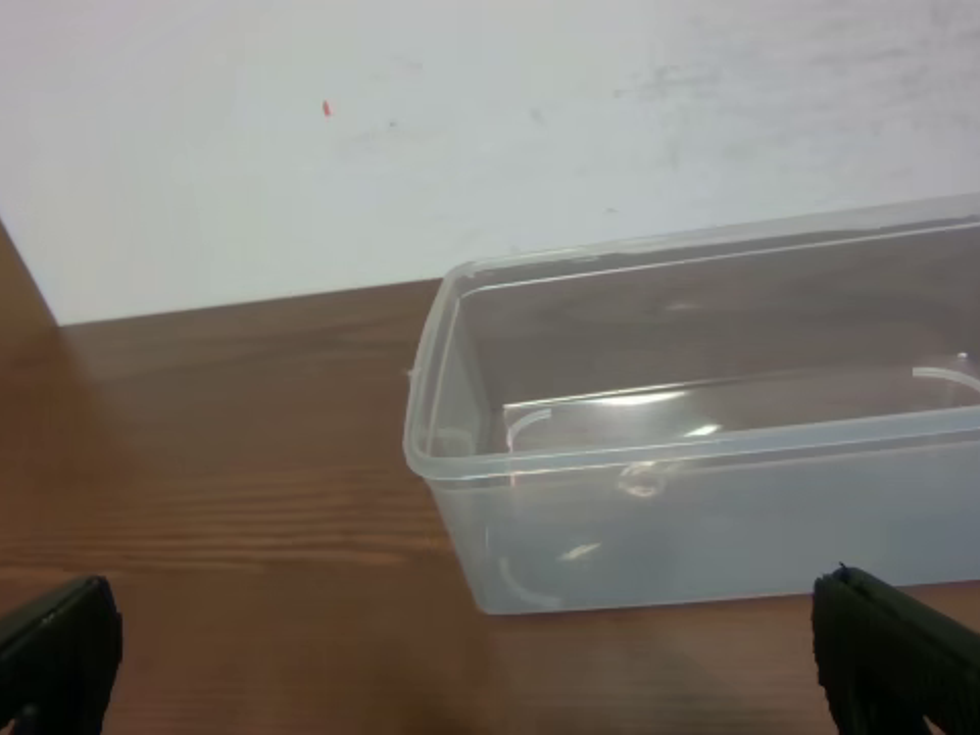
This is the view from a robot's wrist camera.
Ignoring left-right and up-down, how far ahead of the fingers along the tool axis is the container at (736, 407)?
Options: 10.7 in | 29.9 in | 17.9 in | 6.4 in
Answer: 10.7 in
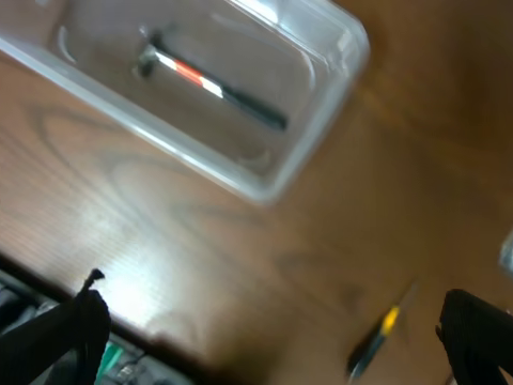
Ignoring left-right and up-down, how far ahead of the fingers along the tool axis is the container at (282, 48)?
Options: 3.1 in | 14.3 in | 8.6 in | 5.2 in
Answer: 14.3 in
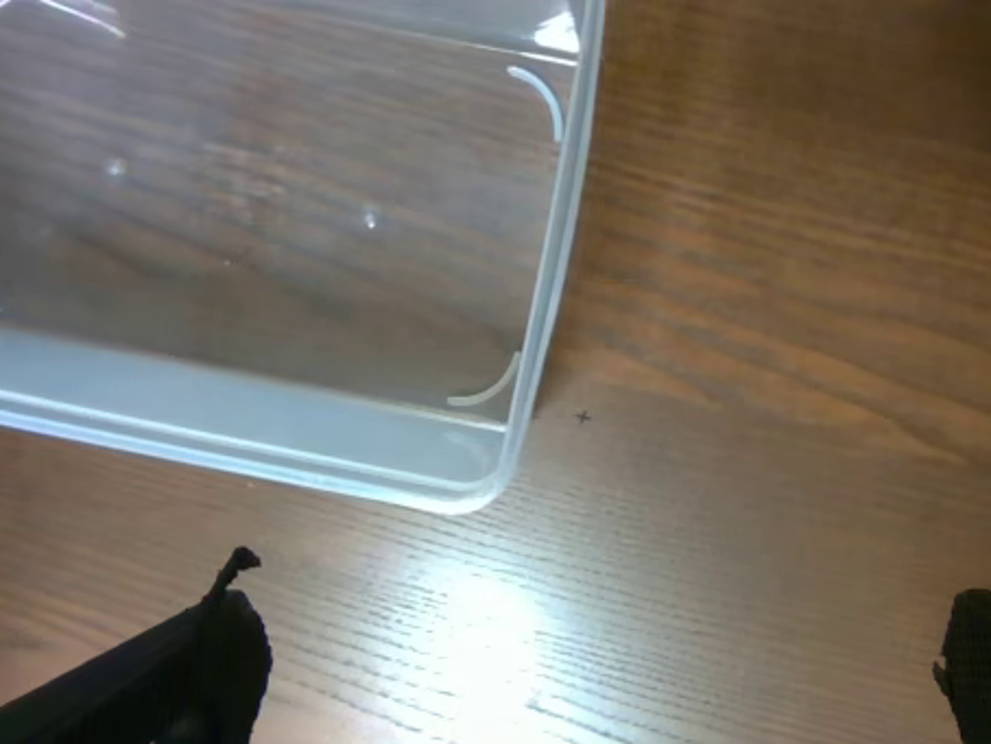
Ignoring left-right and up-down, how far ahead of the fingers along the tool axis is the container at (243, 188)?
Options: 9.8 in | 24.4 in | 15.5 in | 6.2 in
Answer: 9.8 in
